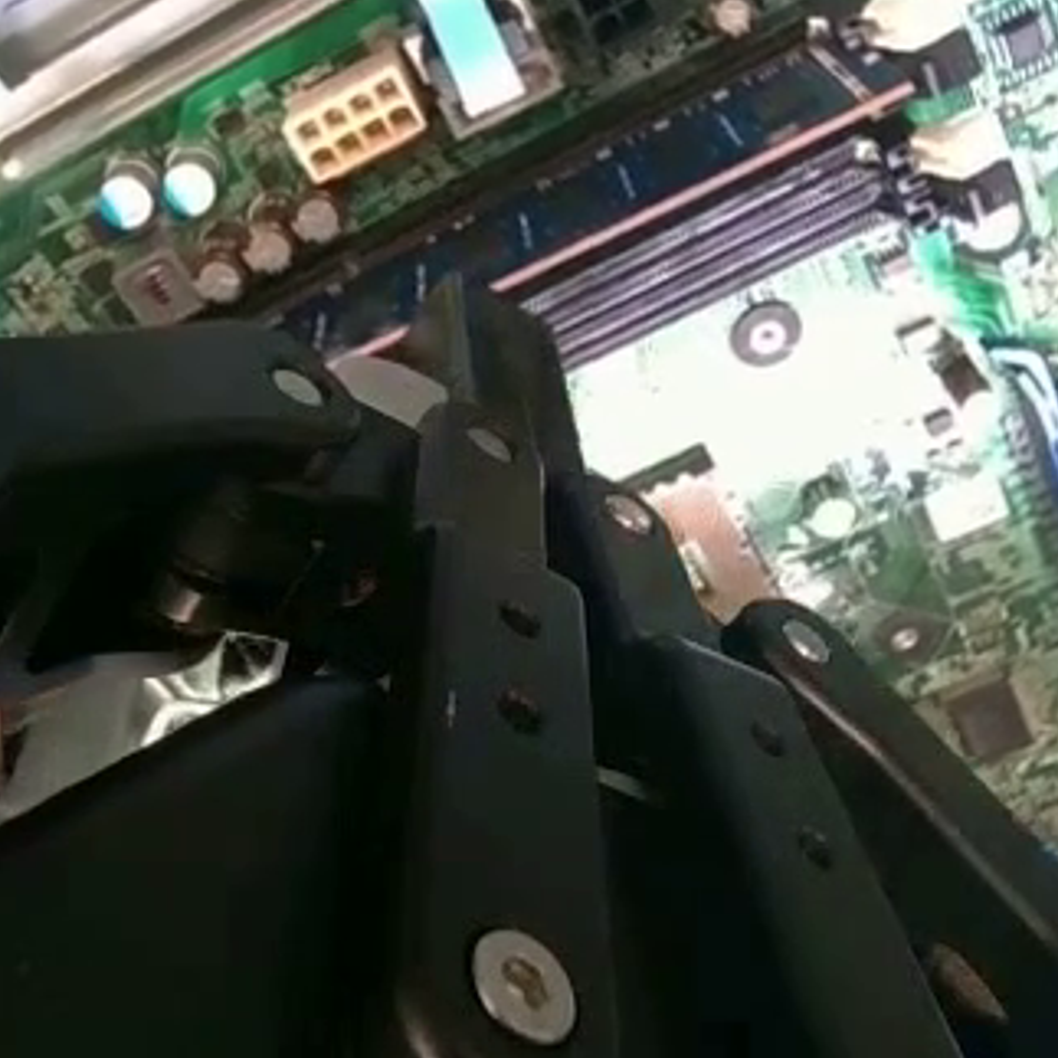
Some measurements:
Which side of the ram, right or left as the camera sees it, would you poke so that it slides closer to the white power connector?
right
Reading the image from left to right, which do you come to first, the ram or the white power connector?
the white power connector
